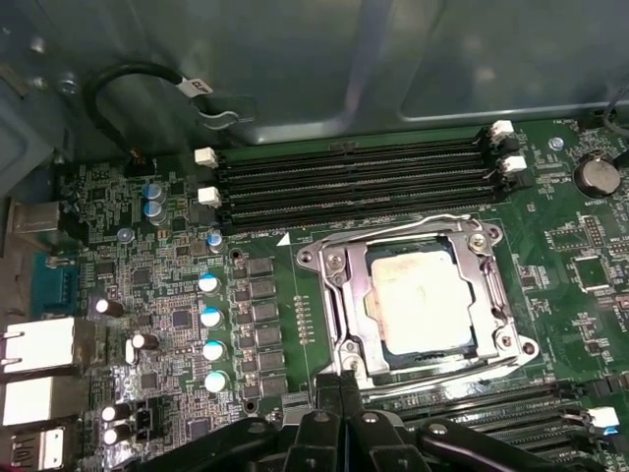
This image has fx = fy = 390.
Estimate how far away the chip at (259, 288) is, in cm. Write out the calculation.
Physical size ≈ 1.0 cm
Opposite edges: (251, 290), (274, 287)
Apparent size = sqrt((274 - 251)^2 + (290 - 287)^2) = 23 px
Distance = focal length * physical size / apparent size = 390 * 1.0 / 23 = 17.0 cm
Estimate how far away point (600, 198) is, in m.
0.20
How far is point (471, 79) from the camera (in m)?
0.18
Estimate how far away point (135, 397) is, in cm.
16.0
